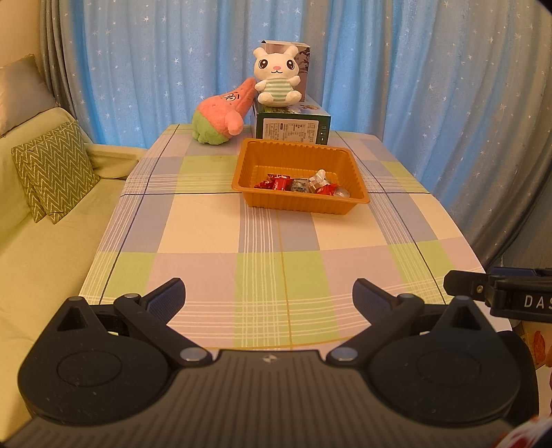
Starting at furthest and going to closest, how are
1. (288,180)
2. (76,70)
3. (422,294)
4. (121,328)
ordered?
1. (76,70)
2. (288,180)
3. (422,294)
4. (121,328)

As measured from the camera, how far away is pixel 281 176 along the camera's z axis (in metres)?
0.581

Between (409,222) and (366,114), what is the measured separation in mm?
575

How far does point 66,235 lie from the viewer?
82.8 cm

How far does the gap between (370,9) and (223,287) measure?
39.00 inches

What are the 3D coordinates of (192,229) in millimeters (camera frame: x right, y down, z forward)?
(-147, 21, 475)

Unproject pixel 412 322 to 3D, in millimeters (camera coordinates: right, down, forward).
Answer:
(50, 37, 75)

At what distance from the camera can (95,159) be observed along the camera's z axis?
1.106 meters

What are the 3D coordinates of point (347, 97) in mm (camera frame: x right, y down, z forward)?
(315, -490, 931)

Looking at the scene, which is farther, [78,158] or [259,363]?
[78,158]

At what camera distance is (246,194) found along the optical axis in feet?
1.637

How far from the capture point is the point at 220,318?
34.5cm

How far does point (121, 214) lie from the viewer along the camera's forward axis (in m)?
0.487

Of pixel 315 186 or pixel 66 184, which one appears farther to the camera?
pixel 66 184

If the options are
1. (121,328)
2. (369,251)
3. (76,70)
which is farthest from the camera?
(76,70)

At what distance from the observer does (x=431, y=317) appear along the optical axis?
7.7 cm

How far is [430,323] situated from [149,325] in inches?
3.90

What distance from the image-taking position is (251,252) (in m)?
0.444

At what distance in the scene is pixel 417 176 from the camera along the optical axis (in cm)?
100.4

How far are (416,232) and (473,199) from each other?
874 millimetres

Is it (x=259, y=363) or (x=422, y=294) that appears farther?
(x=422, y=294)

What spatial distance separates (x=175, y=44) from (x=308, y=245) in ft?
3.133

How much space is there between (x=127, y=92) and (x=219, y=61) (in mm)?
520
